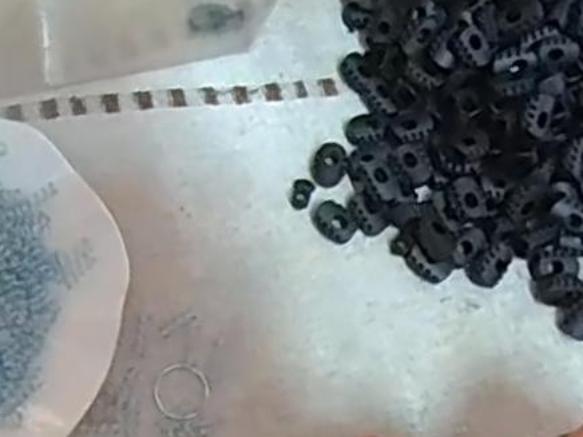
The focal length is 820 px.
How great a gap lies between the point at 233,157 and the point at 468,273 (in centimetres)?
12.9

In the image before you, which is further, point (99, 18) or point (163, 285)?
point (99, 18)

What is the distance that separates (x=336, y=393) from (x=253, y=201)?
0.101m

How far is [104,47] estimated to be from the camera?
0.423 m

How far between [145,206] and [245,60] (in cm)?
10.1

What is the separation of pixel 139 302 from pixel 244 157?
0.094 meters

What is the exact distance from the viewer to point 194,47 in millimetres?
434

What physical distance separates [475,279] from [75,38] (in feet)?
0.781

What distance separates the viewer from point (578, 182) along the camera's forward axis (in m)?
0.434

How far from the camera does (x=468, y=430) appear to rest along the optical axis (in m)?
0.393

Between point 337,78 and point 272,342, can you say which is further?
point 337,78

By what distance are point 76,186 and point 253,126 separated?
4.05 inches

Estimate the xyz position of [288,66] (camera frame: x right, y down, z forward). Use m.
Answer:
(-0.002, -0.082, 0.444)

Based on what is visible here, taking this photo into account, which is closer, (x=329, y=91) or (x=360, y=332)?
(x=360, y=332)

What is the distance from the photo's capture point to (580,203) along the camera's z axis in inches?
16.93

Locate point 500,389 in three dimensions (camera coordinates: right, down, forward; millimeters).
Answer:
(97, 80, 406)

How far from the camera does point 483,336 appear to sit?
1.358ft

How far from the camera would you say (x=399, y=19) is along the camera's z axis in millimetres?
448

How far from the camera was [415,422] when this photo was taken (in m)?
0.389

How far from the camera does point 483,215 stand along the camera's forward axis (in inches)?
16.30

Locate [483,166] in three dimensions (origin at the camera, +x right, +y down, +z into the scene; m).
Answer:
(0.096, -0.027, 0.431)
